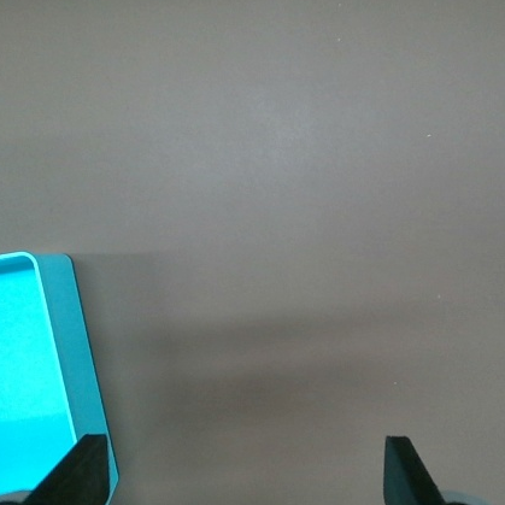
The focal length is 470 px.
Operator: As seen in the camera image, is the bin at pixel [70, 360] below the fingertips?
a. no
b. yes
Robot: a
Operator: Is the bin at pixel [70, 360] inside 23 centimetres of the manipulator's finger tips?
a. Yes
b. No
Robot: b
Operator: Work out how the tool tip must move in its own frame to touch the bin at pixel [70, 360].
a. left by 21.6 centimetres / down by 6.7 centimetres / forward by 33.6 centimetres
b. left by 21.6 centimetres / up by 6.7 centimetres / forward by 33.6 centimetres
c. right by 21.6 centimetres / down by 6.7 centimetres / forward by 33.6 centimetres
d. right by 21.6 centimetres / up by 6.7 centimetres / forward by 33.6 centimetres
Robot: a
